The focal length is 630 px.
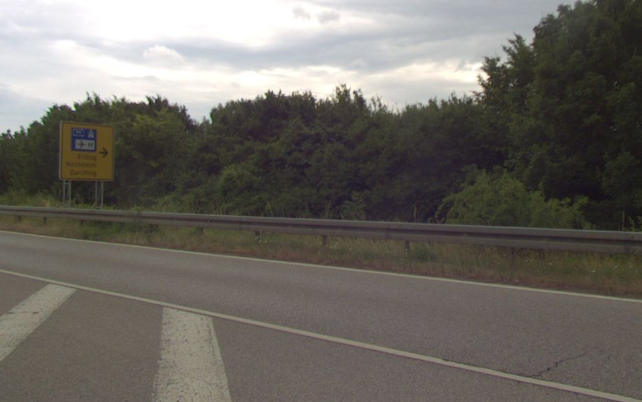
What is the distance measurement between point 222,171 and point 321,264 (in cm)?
1914

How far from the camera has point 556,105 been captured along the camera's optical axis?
18.5m

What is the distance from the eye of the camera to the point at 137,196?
3384 cm

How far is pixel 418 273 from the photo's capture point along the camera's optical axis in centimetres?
999

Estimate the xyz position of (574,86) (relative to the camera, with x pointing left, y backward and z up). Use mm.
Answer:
(-7810, -19243, 3427)

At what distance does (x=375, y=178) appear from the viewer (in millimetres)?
23561

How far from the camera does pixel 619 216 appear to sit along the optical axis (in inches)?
693

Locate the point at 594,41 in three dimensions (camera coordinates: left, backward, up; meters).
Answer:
(-7.73, -17.61, 4.37)

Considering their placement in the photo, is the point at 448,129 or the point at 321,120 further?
the point at 321,120

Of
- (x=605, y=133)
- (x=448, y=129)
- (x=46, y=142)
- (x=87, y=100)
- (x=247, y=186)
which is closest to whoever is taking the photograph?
(x=605, y=133)

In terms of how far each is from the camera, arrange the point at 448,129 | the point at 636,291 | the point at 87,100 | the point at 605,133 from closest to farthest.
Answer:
the point at 636,291
the point at 605,133
the point at 448,129
the point at 87,100

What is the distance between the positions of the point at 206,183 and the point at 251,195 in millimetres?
3307

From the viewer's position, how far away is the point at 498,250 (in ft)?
32.8

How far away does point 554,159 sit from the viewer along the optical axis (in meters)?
20.4

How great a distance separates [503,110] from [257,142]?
12.7 metres

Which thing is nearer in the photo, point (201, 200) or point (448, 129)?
point (448, 129)

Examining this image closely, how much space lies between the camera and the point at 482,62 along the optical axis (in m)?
26.0

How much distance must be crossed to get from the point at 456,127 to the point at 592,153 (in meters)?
5.52

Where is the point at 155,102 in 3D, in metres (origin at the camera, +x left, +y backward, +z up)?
(10.57, -39.83, 6.09)

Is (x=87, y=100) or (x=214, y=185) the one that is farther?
(x=87, y=100)

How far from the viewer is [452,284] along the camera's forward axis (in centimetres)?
910

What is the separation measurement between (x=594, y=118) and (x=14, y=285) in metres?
14.8

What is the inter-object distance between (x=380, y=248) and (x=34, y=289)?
19.3 feet
